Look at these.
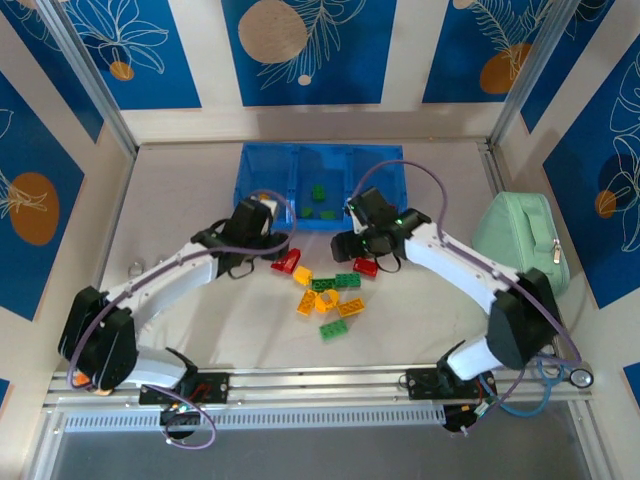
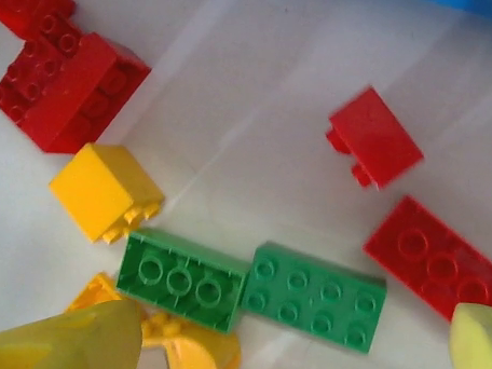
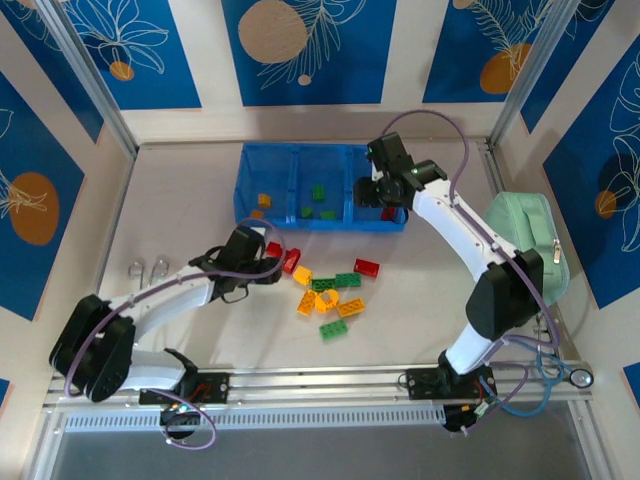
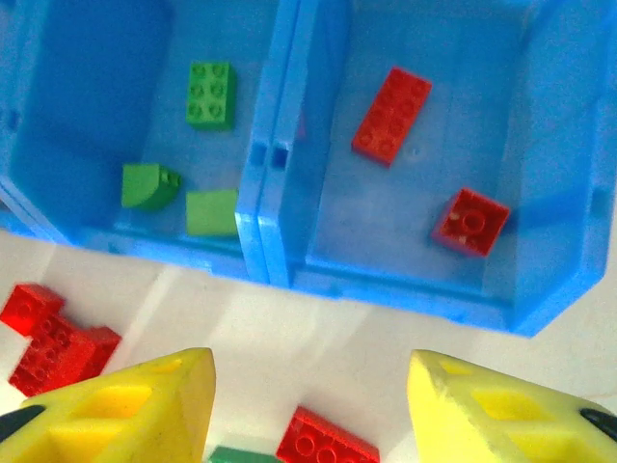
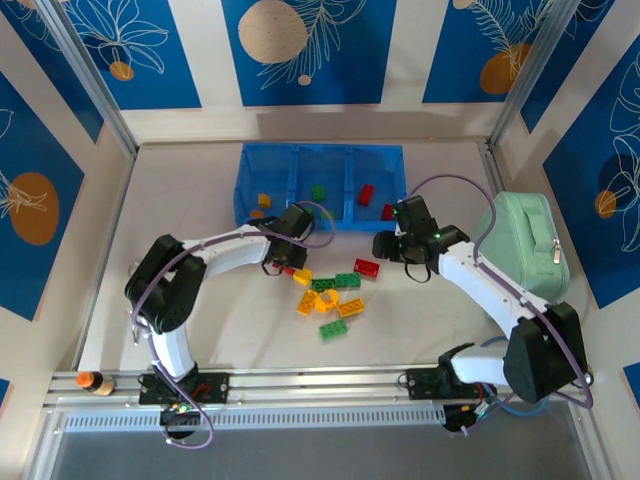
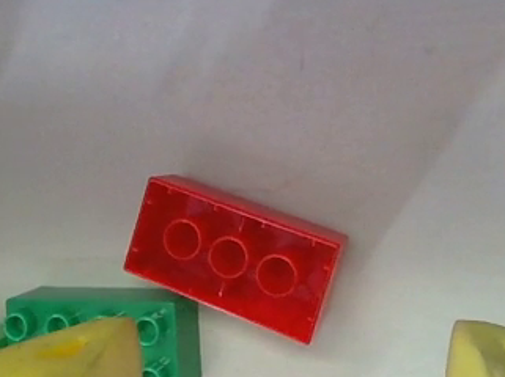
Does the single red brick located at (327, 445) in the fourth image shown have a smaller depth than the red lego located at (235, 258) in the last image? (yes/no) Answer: no
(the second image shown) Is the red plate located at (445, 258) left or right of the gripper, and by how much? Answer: right: 65 mm
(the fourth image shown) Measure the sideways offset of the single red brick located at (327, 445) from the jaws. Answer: right: 12 mm
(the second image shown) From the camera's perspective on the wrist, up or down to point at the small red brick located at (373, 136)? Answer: up
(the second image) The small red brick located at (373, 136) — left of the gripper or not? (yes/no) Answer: no
